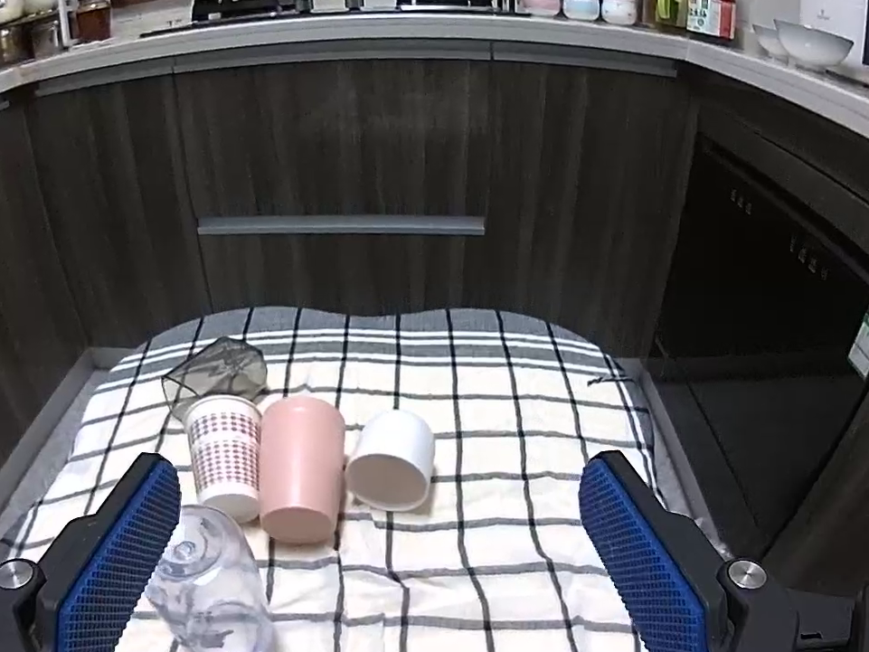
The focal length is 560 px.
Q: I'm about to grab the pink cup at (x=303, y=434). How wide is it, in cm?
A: 6.6 cm
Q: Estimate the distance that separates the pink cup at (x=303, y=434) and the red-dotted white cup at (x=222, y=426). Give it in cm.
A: 7.0 cm
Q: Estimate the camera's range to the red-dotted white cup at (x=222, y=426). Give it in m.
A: 0.445 m
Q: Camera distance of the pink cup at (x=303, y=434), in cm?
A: 43.7 cm
